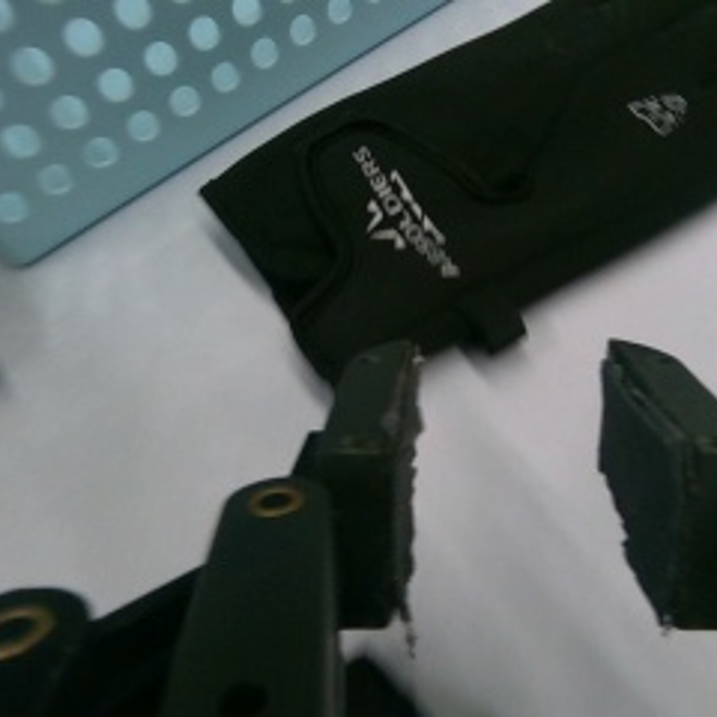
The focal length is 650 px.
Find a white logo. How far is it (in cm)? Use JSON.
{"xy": [398, 225], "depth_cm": 17.4}
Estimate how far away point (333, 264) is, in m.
0.173
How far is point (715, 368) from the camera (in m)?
0.160
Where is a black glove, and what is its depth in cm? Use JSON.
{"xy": [464, 186], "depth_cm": 18.0}
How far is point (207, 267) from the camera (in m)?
0.195
